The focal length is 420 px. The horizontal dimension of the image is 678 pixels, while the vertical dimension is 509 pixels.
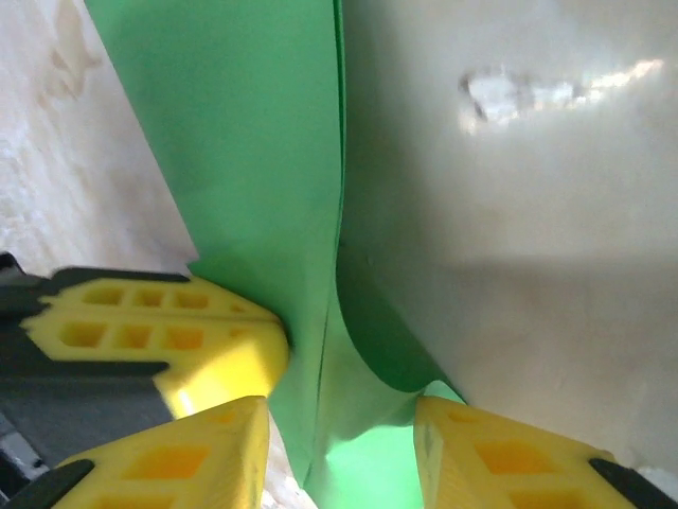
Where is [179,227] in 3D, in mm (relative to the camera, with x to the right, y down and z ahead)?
(-57, -11, 149)

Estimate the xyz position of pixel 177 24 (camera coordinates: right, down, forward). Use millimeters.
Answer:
(-42, -61, 108)

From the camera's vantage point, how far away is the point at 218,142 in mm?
115

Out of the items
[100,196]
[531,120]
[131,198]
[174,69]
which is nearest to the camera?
[531,120]

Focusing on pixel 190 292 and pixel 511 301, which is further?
pixel 190 292

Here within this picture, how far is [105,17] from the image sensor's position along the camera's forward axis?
0.425 ft

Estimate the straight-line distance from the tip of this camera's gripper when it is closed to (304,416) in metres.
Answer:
0.047

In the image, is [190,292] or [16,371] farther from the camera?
[190,292]

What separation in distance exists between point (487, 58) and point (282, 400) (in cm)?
11.9

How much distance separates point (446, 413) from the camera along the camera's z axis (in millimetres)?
80

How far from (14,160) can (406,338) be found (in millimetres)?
281

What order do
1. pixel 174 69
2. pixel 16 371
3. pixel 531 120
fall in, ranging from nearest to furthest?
pixel 531 120
pixel 16 371
pixel 174 69

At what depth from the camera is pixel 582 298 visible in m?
0.069

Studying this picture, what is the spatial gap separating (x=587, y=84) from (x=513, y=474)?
0.187 feet

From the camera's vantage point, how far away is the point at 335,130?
8.8cm

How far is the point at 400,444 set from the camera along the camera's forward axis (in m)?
0.110

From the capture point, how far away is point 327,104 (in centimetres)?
8.6

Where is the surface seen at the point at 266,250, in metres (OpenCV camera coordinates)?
(-0.021, -0.002, 0.119)

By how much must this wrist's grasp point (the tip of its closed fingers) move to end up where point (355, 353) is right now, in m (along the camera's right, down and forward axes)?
(0.004, -0.011, 0.015)

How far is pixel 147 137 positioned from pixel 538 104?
0.405 feet

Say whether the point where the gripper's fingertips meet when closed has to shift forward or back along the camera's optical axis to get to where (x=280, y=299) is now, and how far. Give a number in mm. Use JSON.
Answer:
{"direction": "forward", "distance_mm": 29}

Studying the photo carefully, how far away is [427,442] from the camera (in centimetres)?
8.2

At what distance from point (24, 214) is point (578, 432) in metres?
0.344

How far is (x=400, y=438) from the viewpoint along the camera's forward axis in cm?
10.9

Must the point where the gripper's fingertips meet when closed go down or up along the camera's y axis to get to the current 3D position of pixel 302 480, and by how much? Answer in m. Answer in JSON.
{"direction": "down", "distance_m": 0.046}

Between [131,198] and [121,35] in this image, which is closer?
[121,35]

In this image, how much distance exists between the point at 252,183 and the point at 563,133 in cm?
7.6
